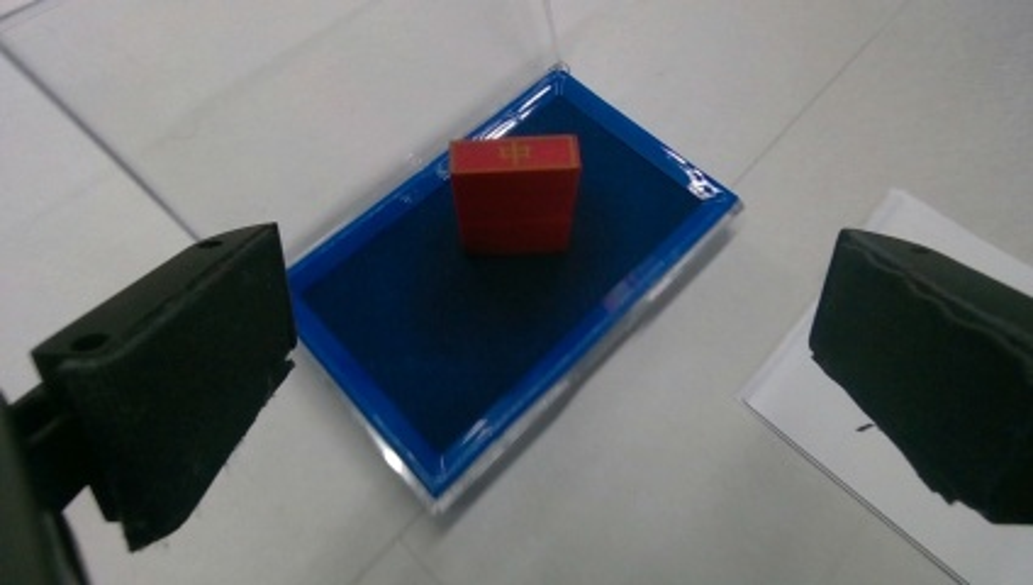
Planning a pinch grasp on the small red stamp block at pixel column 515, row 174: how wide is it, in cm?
3.2 centimeters or so.
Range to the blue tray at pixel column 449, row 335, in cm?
About 15.7 centimeters from the camera.
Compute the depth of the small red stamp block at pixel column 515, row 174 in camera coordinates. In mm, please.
Depth: 131 millimeters.
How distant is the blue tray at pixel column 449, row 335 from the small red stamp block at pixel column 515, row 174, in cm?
Straight line: 5.3 centimeters.
